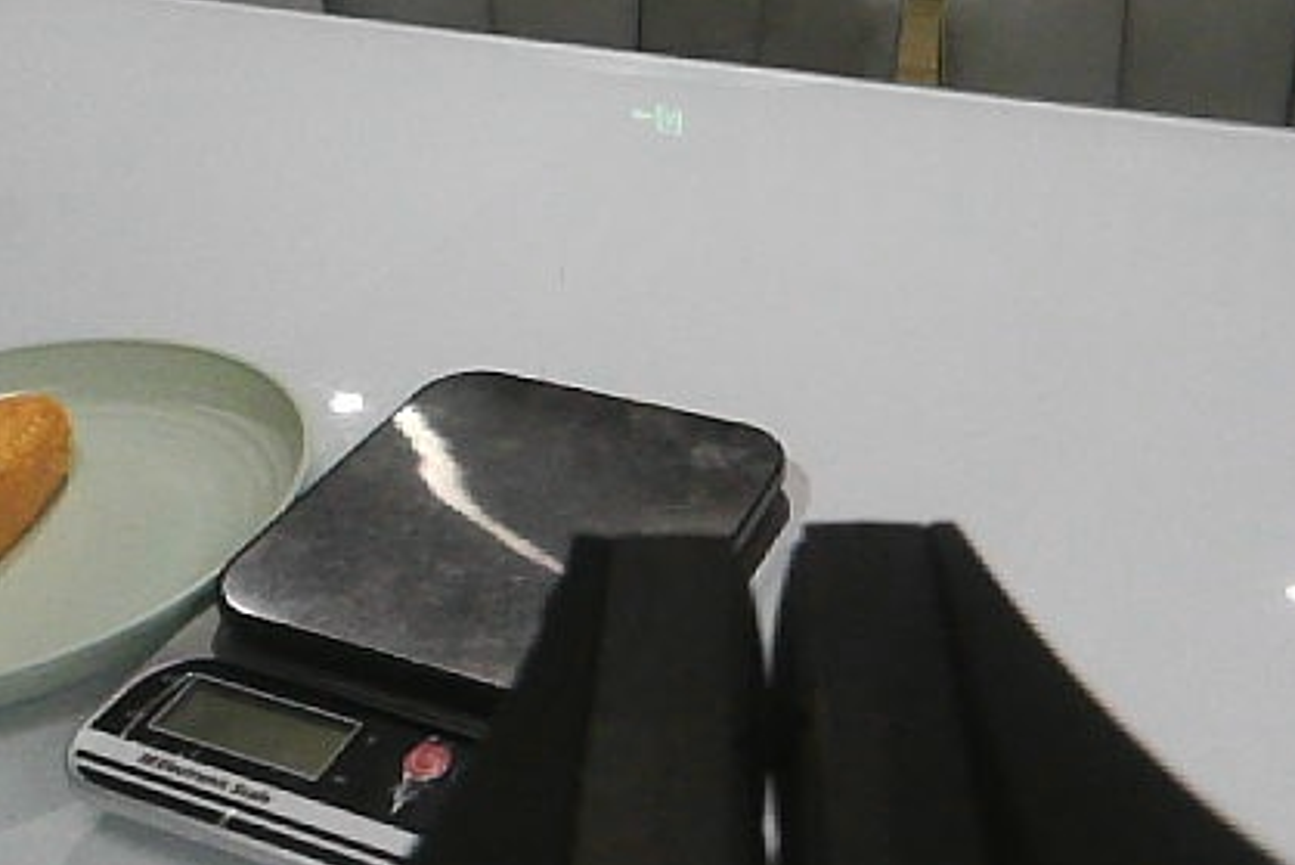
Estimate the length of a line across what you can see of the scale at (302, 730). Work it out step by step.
Real size ≈ 19.9 cm
Edges: (176, 832), (667, 409)
Size in pixels = √((667 - 176)² + (832 - 409)²) = 648 px
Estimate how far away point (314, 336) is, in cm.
65.1
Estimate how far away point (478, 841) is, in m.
0.075
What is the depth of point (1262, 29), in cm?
112.3
